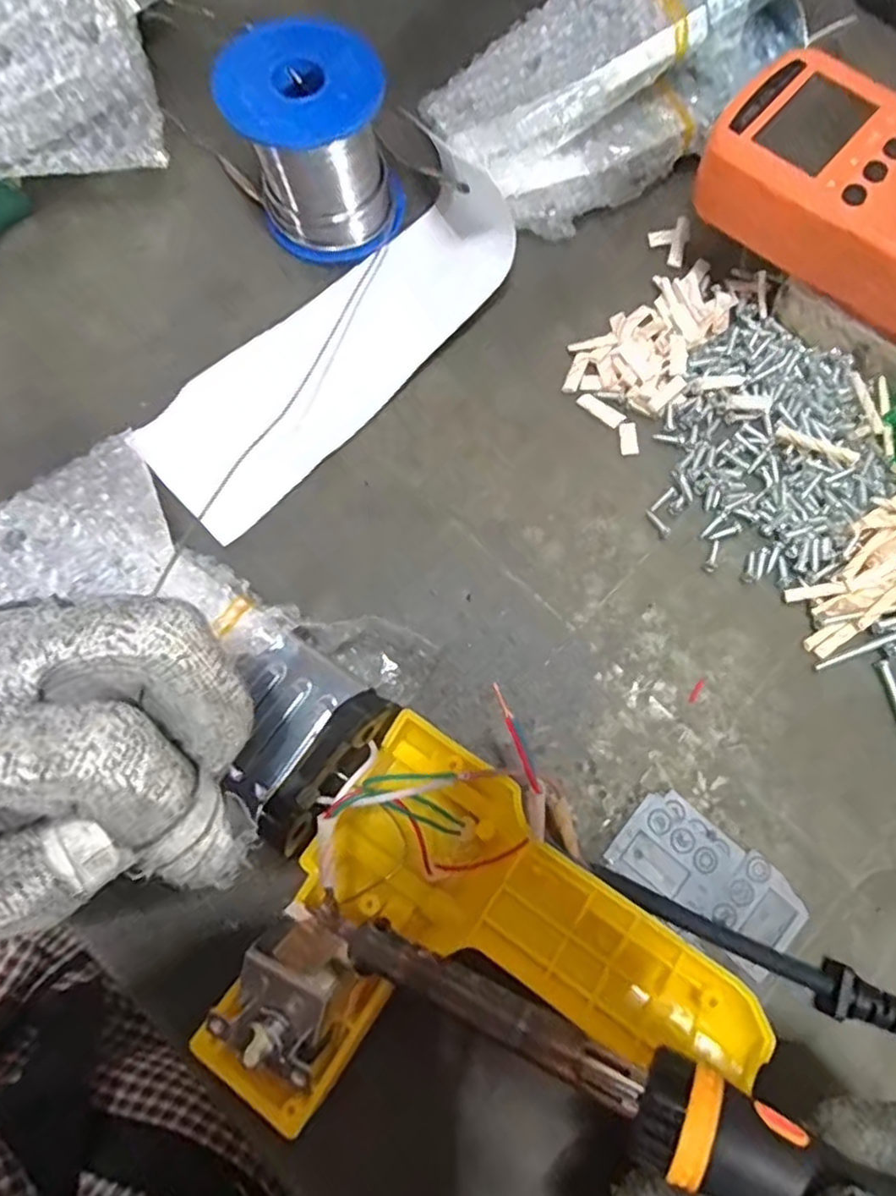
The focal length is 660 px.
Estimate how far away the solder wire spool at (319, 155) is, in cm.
27.7
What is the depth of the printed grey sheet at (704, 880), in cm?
23.8
